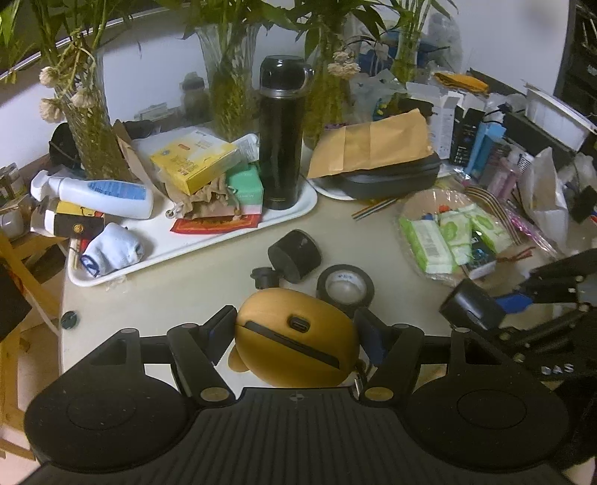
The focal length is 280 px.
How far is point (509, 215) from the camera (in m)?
0.436
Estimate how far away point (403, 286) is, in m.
0.361
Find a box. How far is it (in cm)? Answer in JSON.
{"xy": [197, 157], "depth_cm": 36.3}
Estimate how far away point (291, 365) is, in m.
0.126
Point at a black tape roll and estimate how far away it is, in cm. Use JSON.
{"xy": [345, 287], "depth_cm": 35.9}
